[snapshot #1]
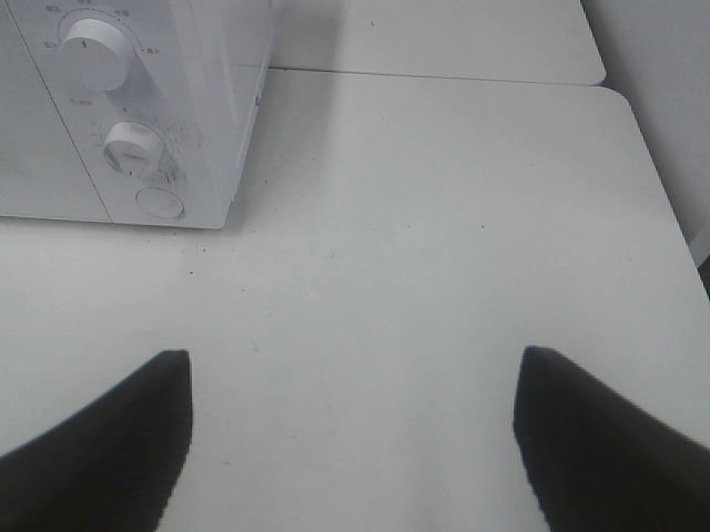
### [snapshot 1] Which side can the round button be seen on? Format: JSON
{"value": "left"}

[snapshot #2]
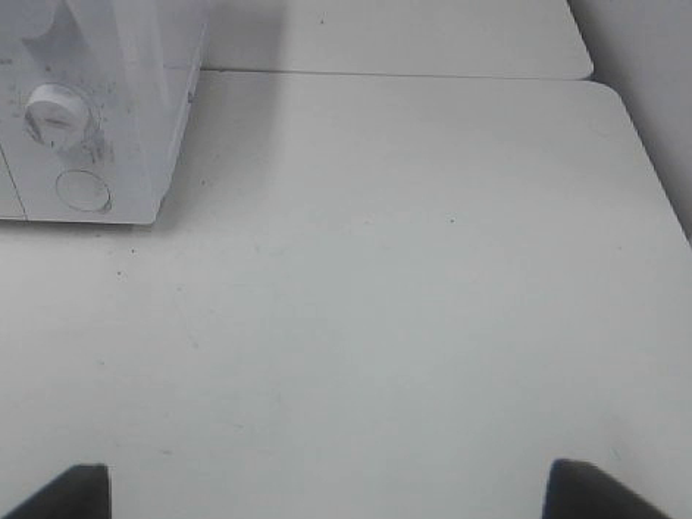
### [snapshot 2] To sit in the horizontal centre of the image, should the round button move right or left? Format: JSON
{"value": "right"}

